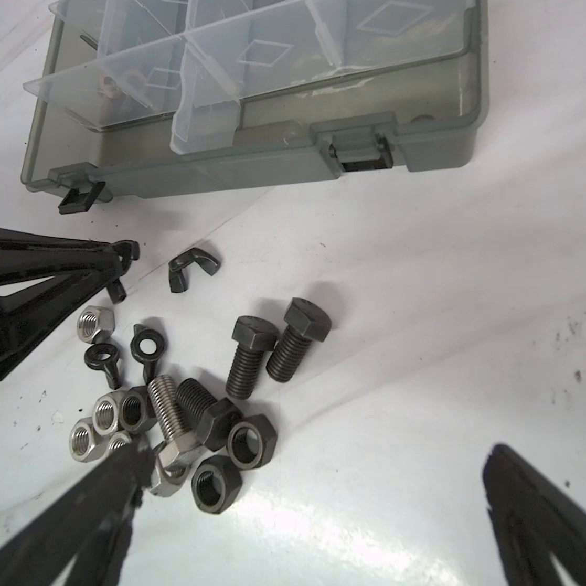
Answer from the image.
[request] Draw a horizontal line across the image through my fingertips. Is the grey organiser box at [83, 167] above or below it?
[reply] Above
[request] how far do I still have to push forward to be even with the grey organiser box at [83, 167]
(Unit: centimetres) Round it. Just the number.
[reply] 17
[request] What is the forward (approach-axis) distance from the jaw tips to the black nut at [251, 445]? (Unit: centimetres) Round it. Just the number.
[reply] 7
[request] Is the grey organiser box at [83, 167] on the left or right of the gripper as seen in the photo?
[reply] left
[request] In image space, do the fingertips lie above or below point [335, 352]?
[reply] Below
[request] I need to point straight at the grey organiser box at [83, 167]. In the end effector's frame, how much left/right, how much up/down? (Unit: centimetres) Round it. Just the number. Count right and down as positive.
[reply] [-14, -4]
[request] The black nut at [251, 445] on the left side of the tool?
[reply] Yes
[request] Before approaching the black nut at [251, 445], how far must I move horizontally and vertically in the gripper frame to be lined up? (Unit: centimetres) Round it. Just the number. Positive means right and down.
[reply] [-3, 9]
